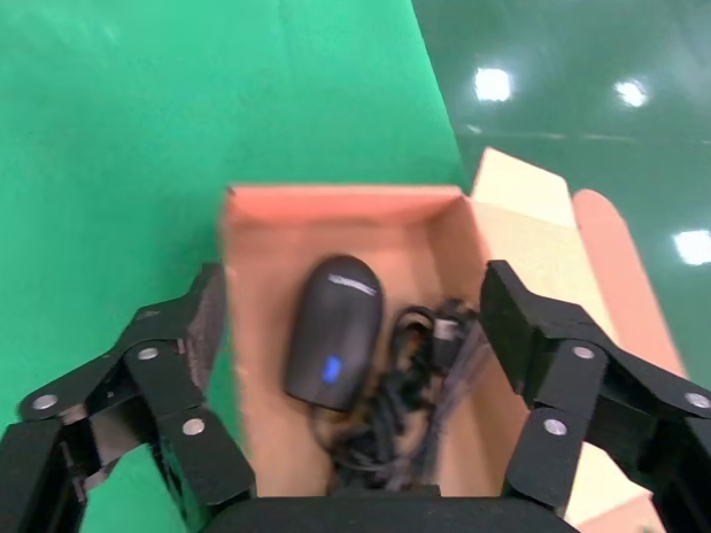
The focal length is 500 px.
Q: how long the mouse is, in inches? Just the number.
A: 3.8
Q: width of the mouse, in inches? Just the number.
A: 2.1
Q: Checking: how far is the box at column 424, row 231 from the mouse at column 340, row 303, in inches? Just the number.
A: 4.2
